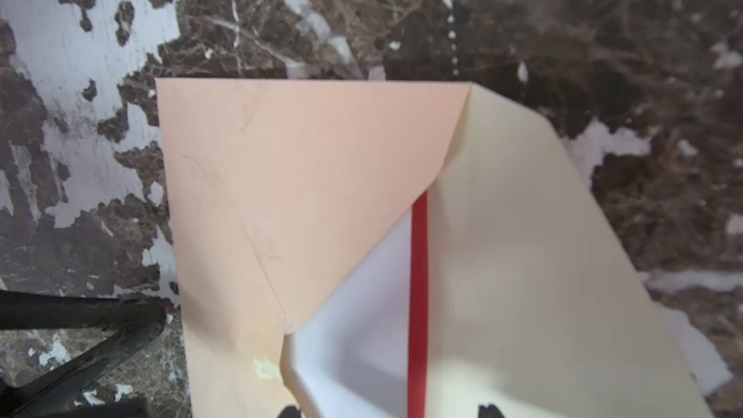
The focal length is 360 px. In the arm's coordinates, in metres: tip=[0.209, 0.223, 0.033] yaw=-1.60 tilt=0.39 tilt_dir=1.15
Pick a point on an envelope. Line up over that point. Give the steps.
Envelope: at (303, 167)
Going straight down, the gripper lands at: (405, 346)
Error right in the image ≈ -0.035 m
Error up in the image ≈ 0.049 m
Image right, in the arm's axes = (cos(yaw), sin(yaw)) = (cos(-1.60), sin(-1.60)) = (-0.029, -1.000)
Image up, in the arm's axes = (-sin(yaw), cos(yaw)) = (1.000, -0.029)
Move = error right × image right + error up × image up = -0.035 × (-0.029, -1.000) + 0.049 × (1.000, -0.029) = (0.050, 0.034) m
Target = tip + move = (0.209, 0.223) + (0.050, 0.034) = (0.259, 0.257) m
Distance to move = √(0.050² + 0.034²) = 0.060 m
Already lined up (within 0.02 m)? 0.060 ≥ 0.02, so no
